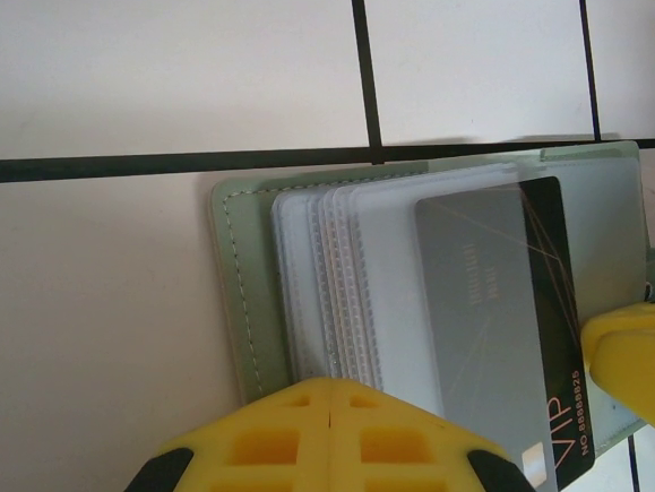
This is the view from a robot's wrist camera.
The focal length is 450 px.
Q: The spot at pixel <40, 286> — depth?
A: 78 mm
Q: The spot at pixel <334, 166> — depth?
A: 108 mm
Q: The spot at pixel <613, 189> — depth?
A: 149 mm
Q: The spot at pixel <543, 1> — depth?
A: 149 mm
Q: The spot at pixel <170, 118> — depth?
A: 90 mm
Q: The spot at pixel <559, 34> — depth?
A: 153 mm
